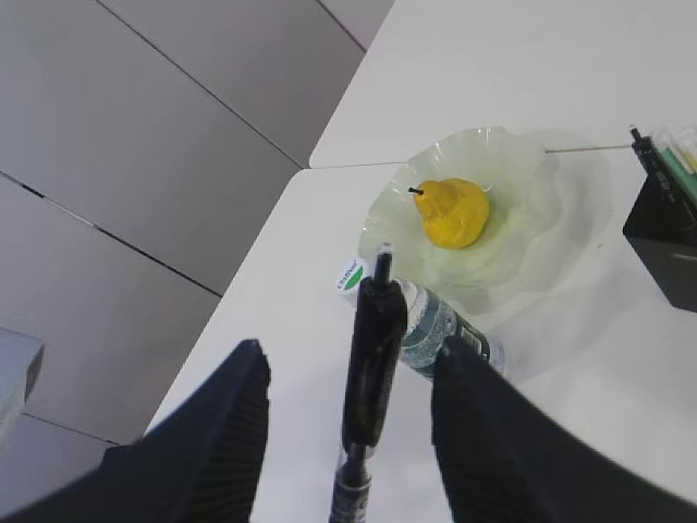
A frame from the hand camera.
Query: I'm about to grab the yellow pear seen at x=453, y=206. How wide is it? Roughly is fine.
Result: Close to 0.07 m.
